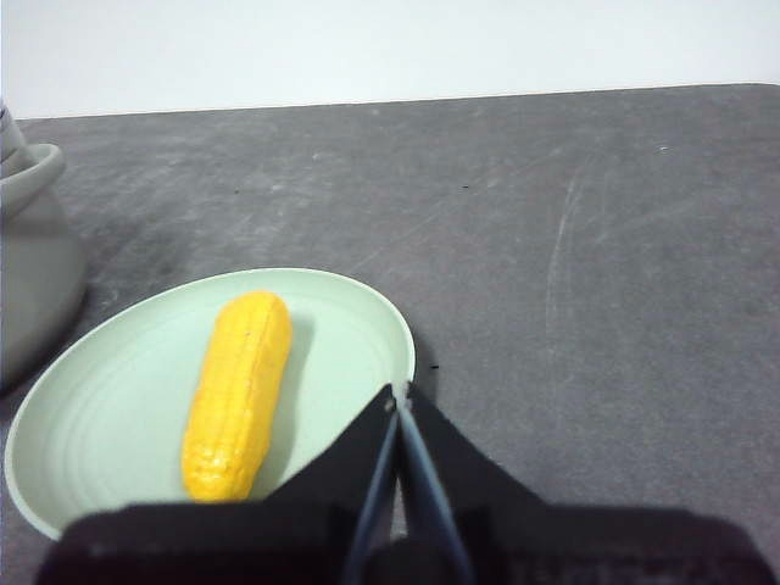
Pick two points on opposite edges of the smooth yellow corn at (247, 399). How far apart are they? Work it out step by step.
True size ≈ 3.6 cm
Opposite edges: (198, 387), (274, 406)
Size in the image = √((274 - 198)² + (406 - 387)²) = 78 px
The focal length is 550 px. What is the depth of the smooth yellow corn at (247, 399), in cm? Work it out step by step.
Depth = focal length × true size / size in the image = 550 × 3.6 / 78 = 25.4 cm
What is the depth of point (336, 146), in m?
0.633
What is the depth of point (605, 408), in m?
0.276
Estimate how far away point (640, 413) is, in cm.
27.1
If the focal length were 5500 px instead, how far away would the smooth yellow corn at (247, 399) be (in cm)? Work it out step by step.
Depth = focal length × true size / size in the image = 5500 × 3.6 / 78 = 253.8 cm
